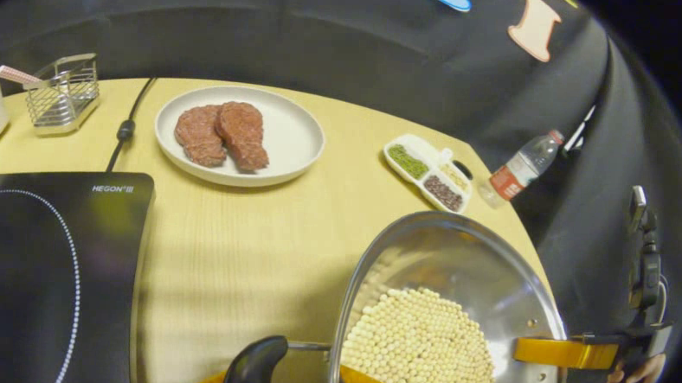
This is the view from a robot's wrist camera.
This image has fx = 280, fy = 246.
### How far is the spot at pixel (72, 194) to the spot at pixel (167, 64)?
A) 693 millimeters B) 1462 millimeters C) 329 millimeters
C)

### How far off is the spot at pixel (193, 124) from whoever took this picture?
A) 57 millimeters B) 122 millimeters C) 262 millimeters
C)

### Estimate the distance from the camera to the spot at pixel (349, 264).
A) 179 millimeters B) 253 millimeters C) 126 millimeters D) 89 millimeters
B)

